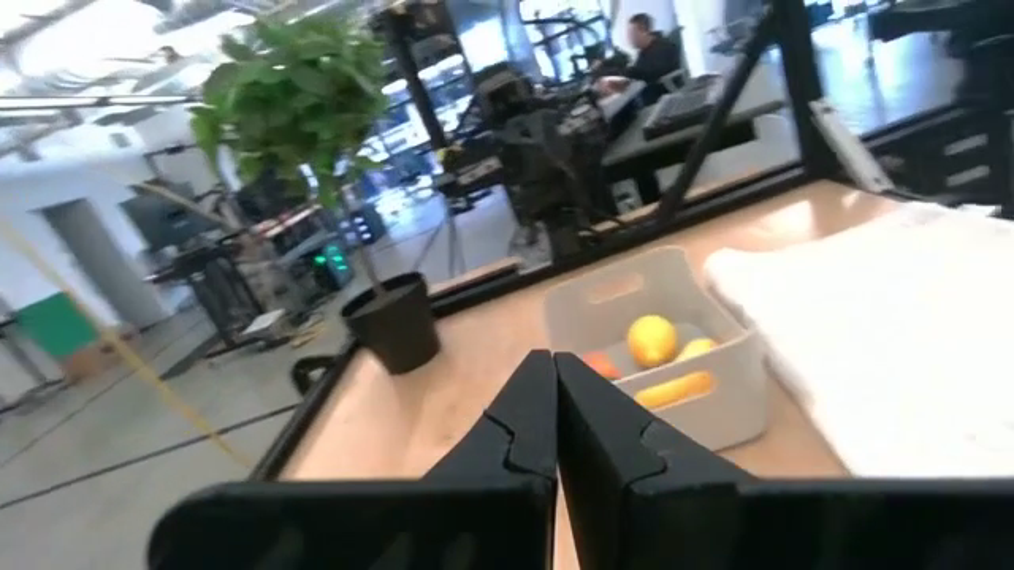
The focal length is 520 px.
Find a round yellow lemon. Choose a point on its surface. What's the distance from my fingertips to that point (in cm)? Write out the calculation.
Where the fingertips would meet: pixel (558, 380), depth ≈ 11.0 cm
Round yellow lemon: pixel (653, 338), depth ≈ 41.4 cm
Forward = object depth - fingertip depth = 41.4 - 11.0 = 30.4 cm
Right of the fingertips ≈ 10.5 cm
Down from the fingertips ≈ 1.9 cm
Straight-line distance = √(forward² + right² + down²) = √(30.4² + 10.5² + 1.9²) = 32.2 cm
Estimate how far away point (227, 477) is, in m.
2.393
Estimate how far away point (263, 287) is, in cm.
424.8
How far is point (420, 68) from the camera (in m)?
1.279
